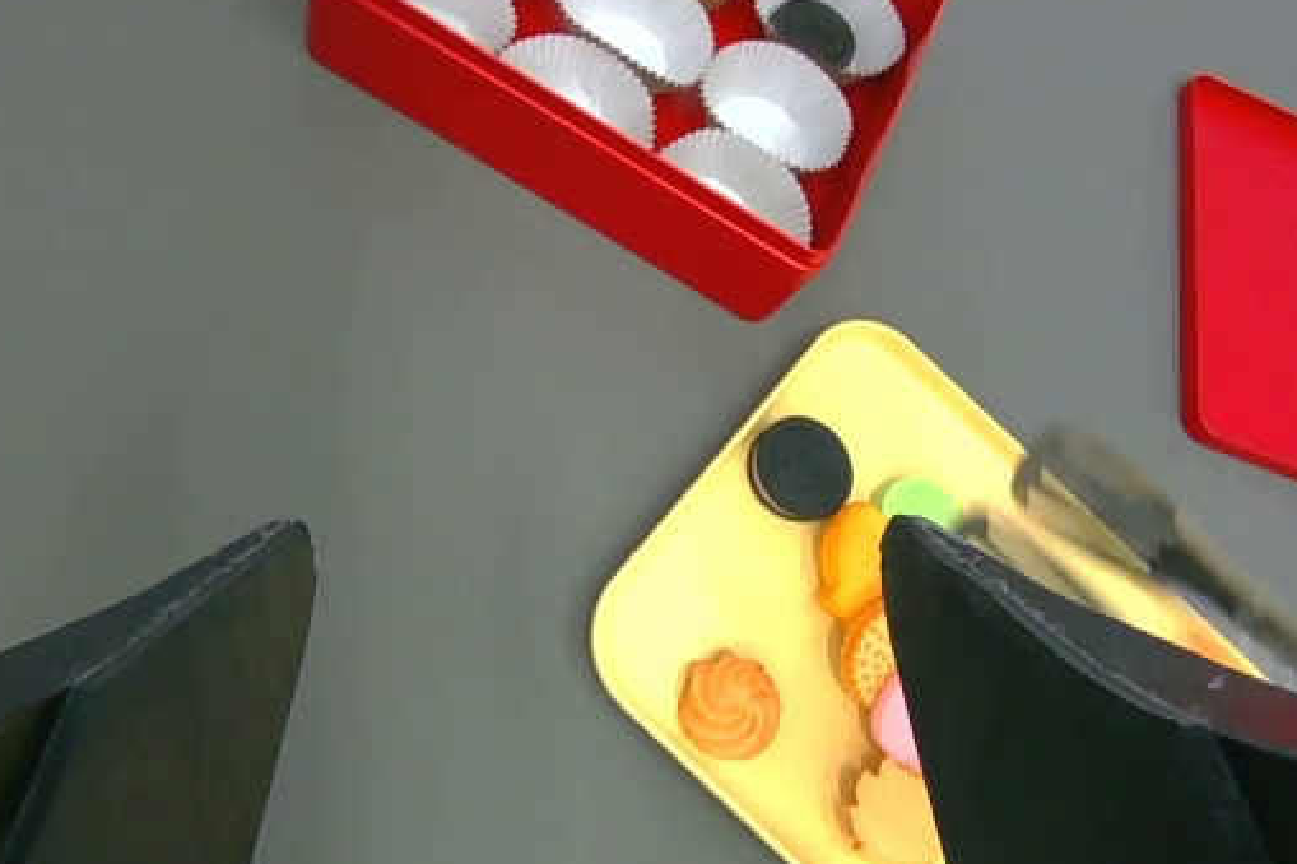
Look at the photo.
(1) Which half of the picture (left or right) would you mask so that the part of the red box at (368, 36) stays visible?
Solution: right
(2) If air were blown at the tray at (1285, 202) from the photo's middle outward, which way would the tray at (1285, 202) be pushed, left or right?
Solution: right
